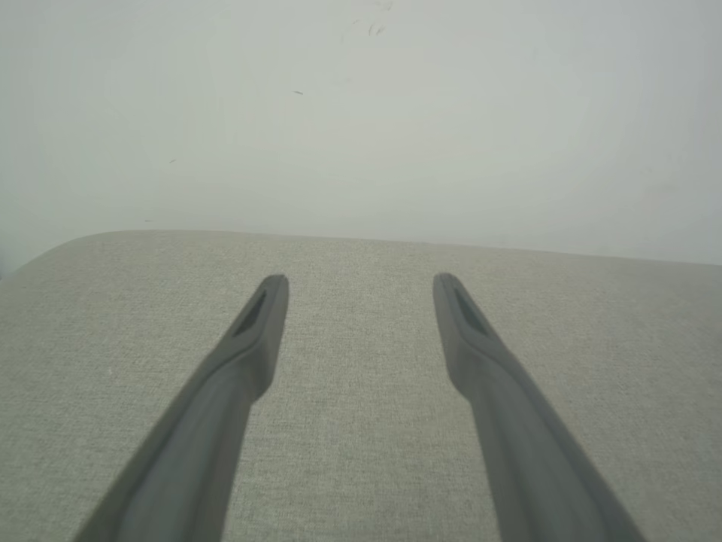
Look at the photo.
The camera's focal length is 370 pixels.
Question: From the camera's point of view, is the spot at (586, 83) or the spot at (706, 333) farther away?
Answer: spot at (586, 83)

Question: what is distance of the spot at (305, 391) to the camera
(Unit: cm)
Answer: 26.1

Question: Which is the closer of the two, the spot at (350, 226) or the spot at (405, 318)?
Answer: spot at (405, 318)

